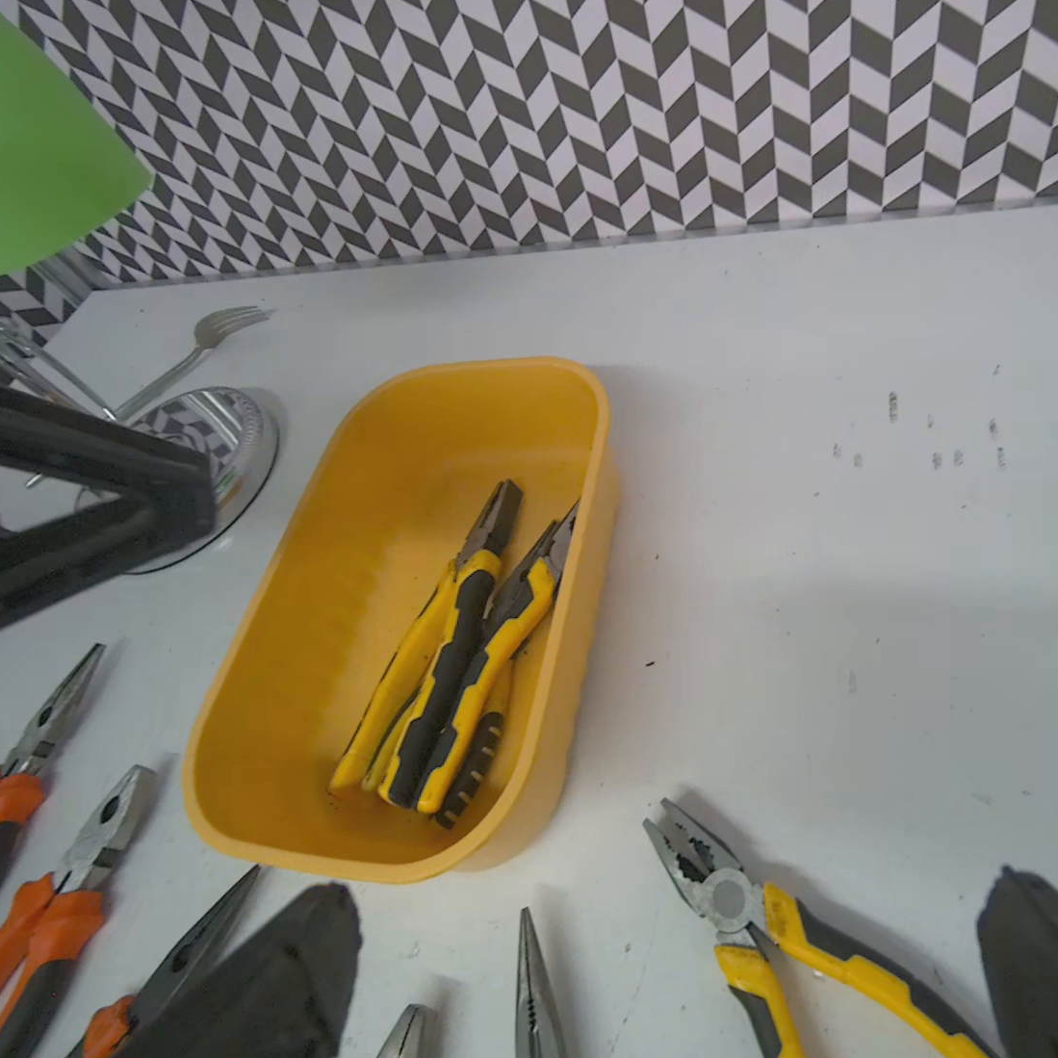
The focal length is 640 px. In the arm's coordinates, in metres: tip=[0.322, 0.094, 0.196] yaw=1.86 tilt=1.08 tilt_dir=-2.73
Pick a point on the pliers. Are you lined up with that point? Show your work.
Pliers: pixel (750, 909)
Going straight down, the gripper lands at: (732, 966)
Gap right in the image ≈ 0.008 m
Gap up in the image ≈ 0.017 m
Image right, in the arm's axes = (cos(yaw), sin(yaw)) = (cos(1.86), sin(1.86)) = (-0.285, 0.958)
Image up, in the arm's axes = (-sin(yaw), cos(yaw)) = (-0.958, -0.285)
Move = gap right × image right + gap up × image up = 0.008 × (-0.285, 0.958) + 0.017 × (-0.958, -0.285) = (-0.019, 0.003) m
Goal = tip + move = (0.322, 0.094) + (-0.019, 0.003) = (0.303, 0.097) m
Distance to move = √((-0.019)² + 0.003²) = 0.019 m
Lined up (within 0.02 m)? 0.019 < 0.02, so yes
